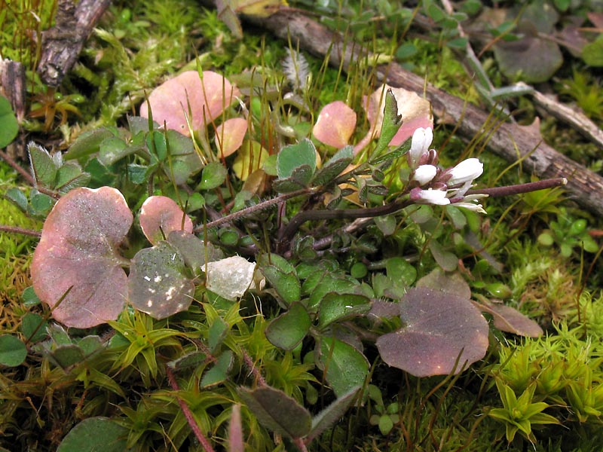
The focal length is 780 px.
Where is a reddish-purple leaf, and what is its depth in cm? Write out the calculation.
Position in the image: (84, 258)
Opposite edges: (74, 325), (91, 190)
Apparent size = sqrt((91 - 74)^2 + (325 - 190)^2) = 136 px
True size ≈ 1.4 cm
Depth = focal length * true size / apparent size = 780 * 1.4 / 136 = 8.0 cm
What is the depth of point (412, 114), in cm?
9.5
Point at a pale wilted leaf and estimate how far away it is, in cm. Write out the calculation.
Position in the image: (192, 96)
Opposite edges: (140, 113), (236, 88)
Apparent size = sqrt((236 - 140)^2 + (113 - 88)^2) = 99 px
True size ≈ 1.2 cm
Depth = focal length * true size / apparent size = 780 * 1.2 / 99 = 9.5 cm
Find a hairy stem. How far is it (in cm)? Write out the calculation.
Position in the image: (255, 208)
Opposite edges: (194, 230), (312, 188)
Apparent size = sqrt((312 - 194)^2 + (230 - 188)^2) = 125 px
True size ≈ 1.3 cm
Depth = focal length * true size / apparent size = 780 * 1.3 / 125 = 8.1 cm
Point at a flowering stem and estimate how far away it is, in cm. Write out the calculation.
Position in the image: (337, 215)
Opposite edges: (280, 233), (409, 200)
Apparent size = sqrt((409 - 280)^2 + (233 - 200)^2) = 133 px
True size ≈ 1.4 cm
Depth = focal length * true size / apparent size = 780 * 1.4 / 133 = 8.2 cm
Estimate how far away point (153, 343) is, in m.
0.077
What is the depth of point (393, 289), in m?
0.086
